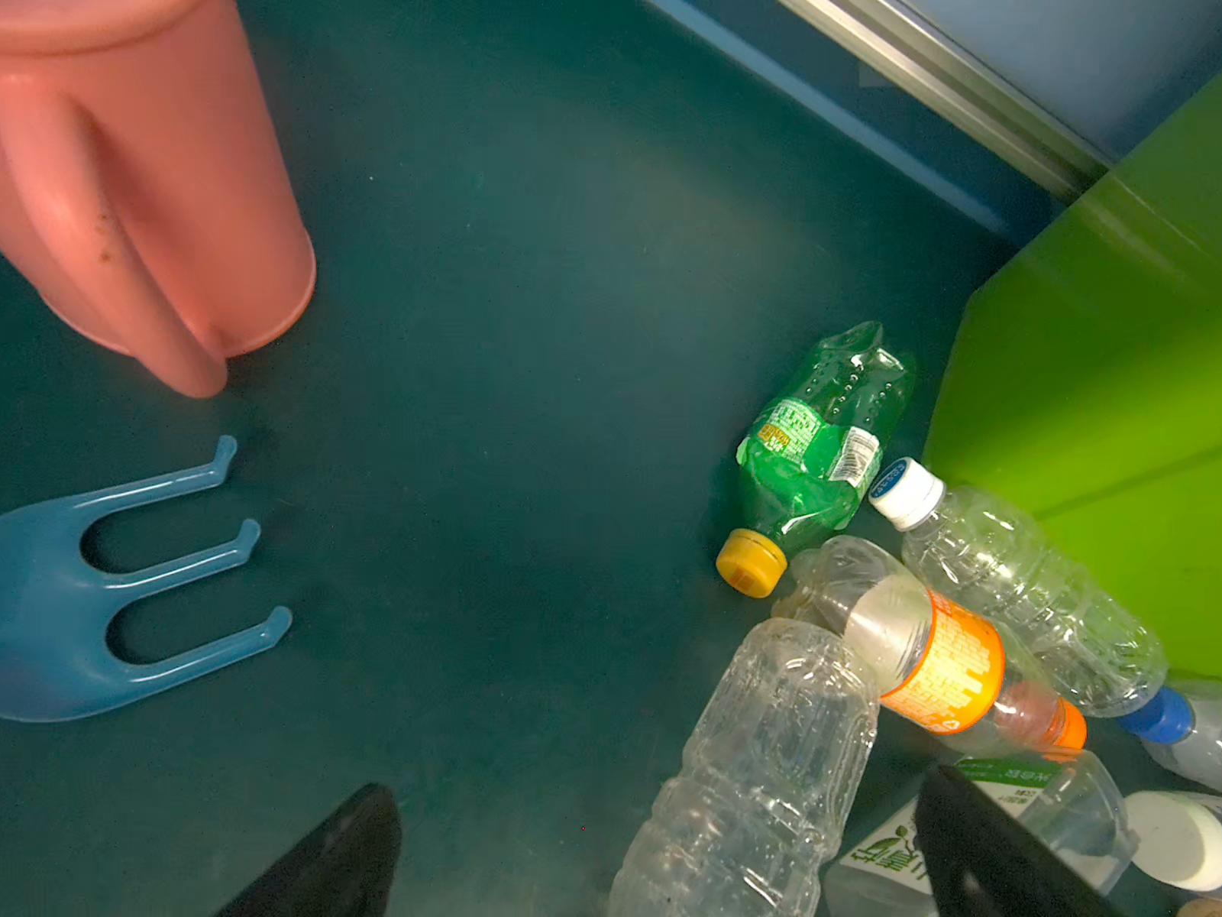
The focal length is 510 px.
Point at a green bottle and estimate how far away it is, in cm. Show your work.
Position in the image: (809, 453)
Edge pixels: (730, 584), (881, 346)
Apparent span = sqrt((881 - 730)**2 + (584 - 346)**2) = 282 px
Real span ~ 14.4 cm
Depth = focal length * real span / apparent span = 510 * 14.4 / 282 = 26.0 cm
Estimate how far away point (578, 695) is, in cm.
21.8
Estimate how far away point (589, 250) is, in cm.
29.2
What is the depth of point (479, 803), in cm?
19.4
